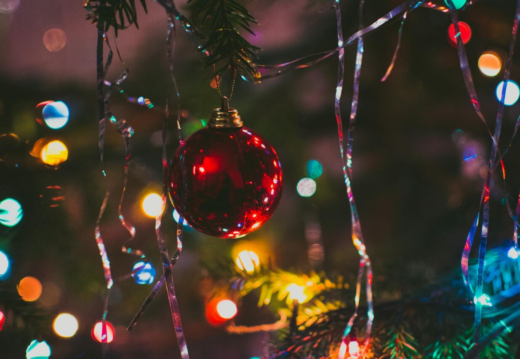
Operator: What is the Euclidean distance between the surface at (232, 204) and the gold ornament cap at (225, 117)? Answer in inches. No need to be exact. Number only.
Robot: 2
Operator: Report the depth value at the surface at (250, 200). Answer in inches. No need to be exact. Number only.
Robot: 14
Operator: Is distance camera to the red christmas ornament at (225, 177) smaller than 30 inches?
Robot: yes
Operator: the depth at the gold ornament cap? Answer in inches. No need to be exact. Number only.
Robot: 14
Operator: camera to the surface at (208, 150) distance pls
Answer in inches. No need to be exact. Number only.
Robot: 14
